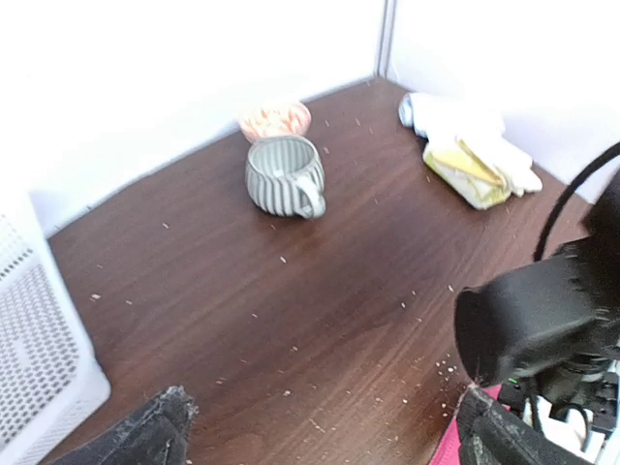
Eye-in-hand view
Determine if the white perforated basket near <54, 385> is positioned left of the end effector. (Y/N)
Y
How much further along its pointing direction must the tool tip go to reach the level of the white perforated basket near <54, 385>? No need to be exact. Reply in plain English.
The approach-axis offset between the TCP and the white perforated basket near <54, 385> is 4 inches.
